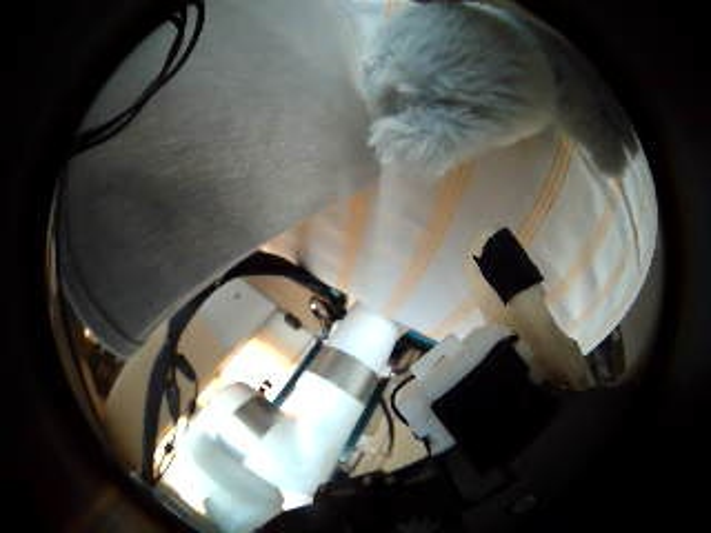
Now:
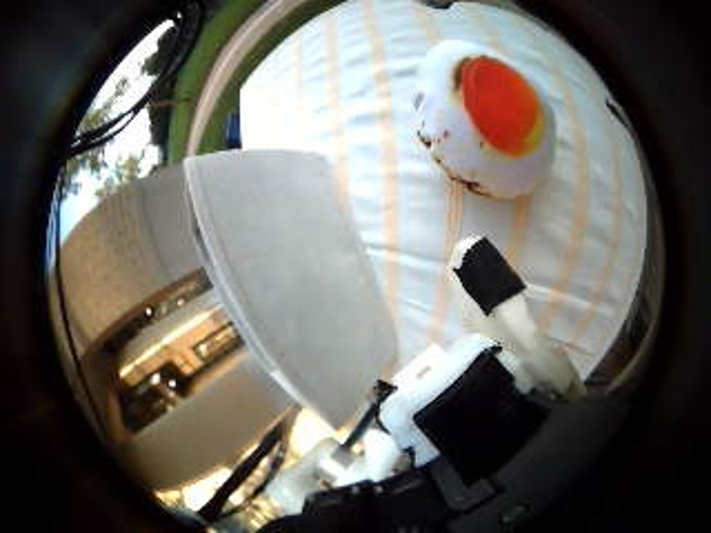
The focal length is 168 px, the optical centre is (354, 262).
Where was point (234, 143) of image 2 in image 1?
out of view
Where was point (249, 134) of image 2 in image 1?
out of view
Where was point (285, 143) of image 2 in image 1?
out of view
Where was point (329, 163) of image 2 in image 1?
out of view
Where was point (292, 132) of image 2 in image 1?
out of view
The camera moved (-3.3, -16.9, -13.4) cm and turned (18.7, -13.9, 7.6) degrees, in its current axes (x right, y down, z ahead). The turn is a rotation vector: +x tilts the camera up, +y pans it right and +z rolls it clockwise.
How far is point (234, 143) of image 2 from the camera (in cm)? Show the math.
Same point in image 1: out of view, so can't triangulate
Depth by eye ≈ 79.7 cm
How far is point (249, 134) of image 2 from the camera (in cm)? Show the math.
Same point in image 1: out of view, so can't triangulate
Depth by eye ≈ 27.6 cm
